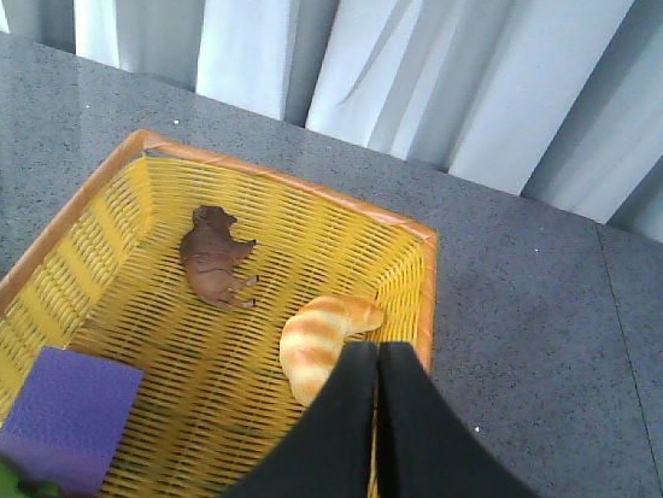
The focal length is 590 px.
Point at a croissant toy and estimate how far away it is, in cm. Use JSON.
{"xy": [317, 339], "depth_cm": 45.6}
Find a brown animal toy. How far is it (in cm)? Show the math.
Position in the image: (218, 267)
Endpoints: (215, 207), (221, 308)
Apparent size = √((221 − 215)² + (308 − 207)²) = 101 px
Real size ≈ 8.8 cm
Depth = focal length × real size / apparent size = 590 × 8.8 / 101 = 51.4 cm
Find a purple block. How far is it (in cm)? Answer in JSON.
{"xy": [69, 416], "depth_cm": 34.0}
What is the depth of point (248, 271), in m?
0.523
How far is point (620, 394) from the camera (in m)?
0.577
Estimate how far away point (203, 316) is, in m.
0.483
